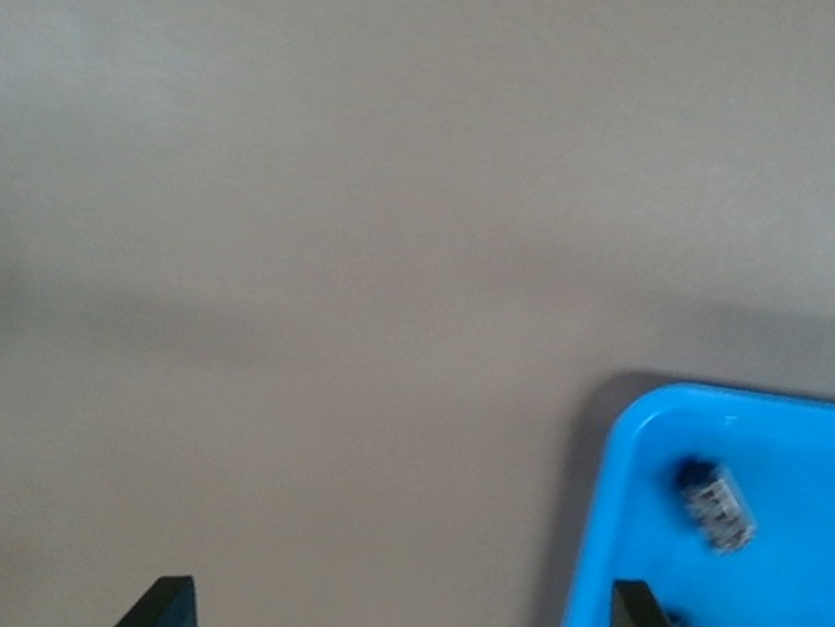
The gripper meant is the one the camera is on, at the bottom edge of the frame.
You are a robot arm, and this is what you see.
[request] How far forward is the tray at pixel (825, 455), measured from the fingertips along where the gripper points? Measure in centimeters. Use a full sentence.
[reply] For the fingertips to be even with the tray at pixel (825, 455), the arm must advance 24.9 cm.
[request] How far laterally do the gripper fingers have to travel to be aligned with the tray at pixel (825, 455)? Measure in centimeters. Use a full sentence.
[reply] Relative to the jaws, the side-to-side position of the tray at pixel (825, 455) is 23.4 cm right.
